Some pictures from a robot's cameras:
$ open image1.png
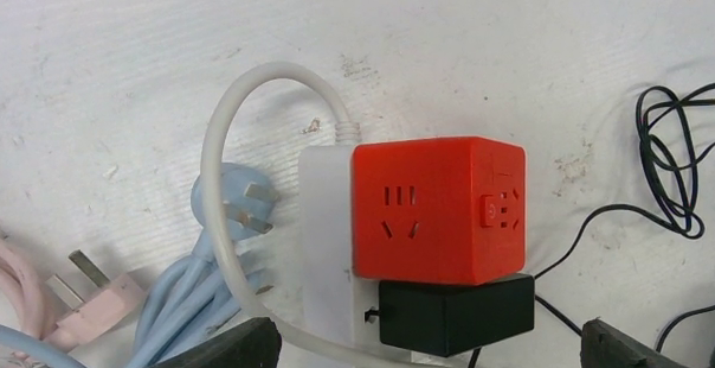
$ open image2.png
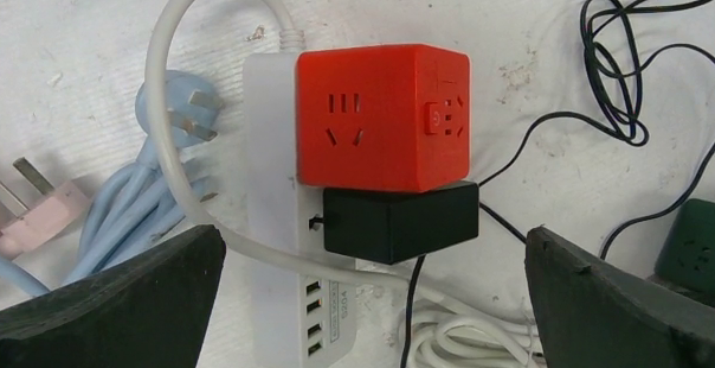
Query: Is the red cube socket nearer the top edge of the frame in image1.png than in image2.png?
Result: no
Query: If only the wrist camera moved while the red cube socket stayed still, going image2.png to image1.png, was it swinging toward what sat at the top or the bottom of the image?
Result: the top
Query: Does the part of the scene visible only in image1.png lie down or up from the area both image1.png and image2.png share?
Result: up
